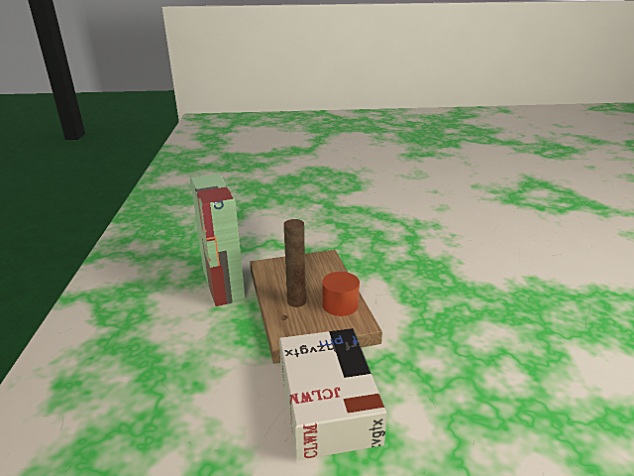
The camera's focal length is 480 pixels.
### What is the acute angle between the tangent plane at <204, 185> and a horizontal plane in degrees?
0

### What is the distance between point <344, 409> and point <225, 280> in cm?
14.5

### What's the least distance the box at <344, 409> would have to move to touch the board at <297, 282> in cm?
0.6

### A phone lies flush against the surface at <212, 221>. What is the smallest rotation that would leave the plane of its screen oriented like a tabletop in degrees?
90

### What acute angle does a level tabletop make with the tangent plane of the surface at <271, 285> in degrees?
0

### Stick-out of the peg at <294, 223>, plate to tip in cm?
6.2

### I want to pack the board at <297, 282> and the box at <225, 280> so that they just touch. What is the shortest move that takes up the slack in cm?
0.9

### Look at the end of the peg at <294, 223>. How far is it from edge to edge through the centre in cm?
1.3

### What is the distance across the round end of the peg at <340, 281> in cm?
2.6

